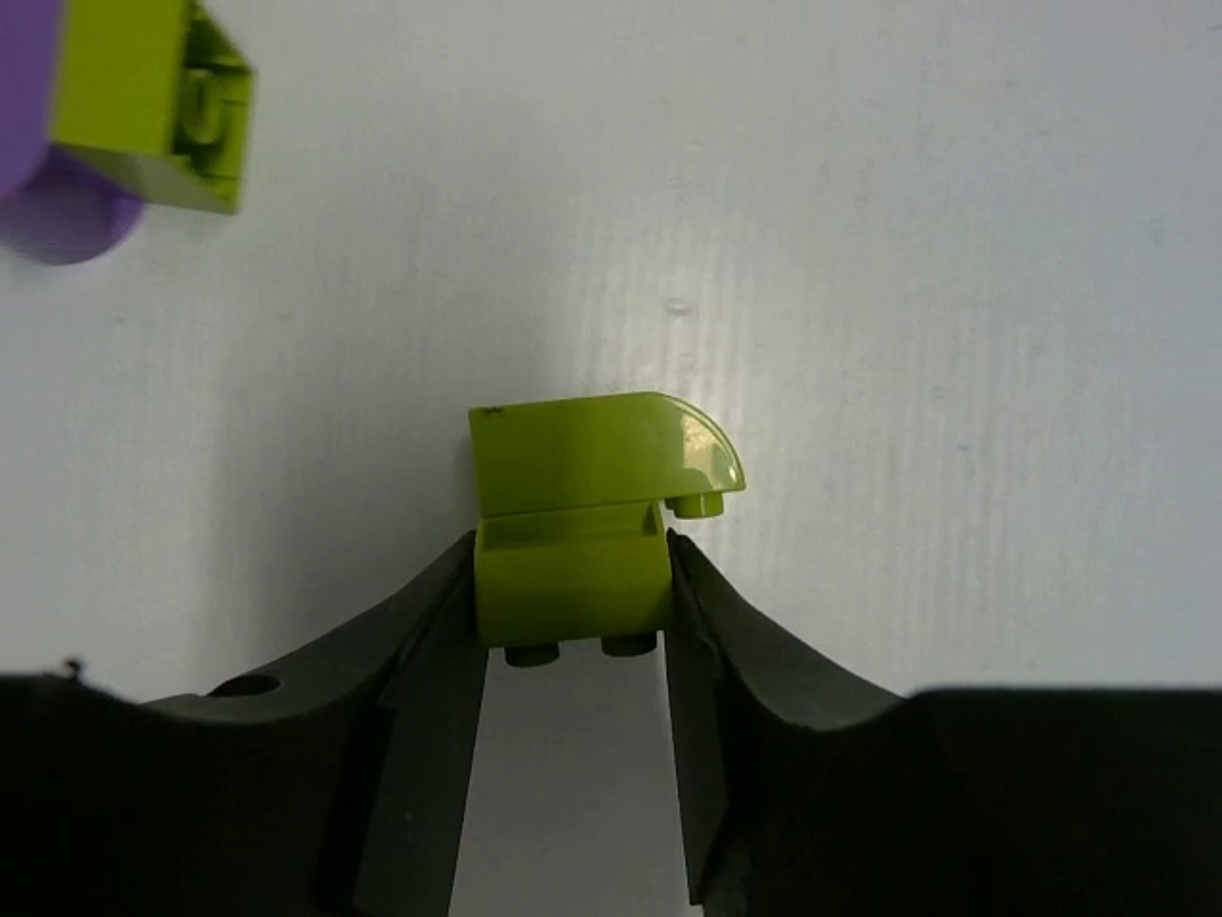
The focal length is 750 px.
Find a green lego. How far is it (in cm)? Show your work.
Position in the image: (575, 476)
Opposite edges: (605, 399), (613, 654)
Apparent size = √((613 − 605)² + (654 − 399)²) = 255 px
Physical size ≈ 4.3 cm
Depth = focal length × physical size ÷ apparent size = 750 × 4.3 ÷ 255 = 12.6 cm
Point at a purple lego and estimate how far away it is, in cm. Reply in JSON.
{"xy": [65, 214], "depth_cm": 14.0}
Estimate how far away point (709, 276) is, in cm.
16.7
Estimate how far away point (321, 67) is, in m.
0.160
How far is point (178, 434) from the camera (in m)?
0.159
